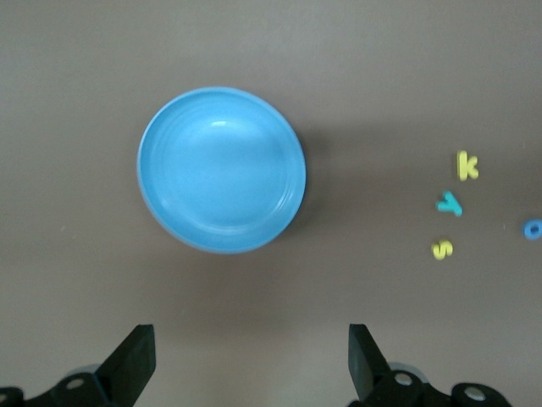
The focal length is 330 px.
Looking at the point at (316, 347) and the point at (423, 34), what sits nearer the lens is the point at (423, 34).
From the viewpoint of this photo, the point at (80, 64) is 14.5in away.
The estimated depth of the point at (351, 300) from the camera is 18.3in.
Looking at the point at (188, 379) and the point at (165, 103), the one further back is the point at (188, 379).
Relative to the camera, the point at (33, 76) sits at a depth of 14.8in.
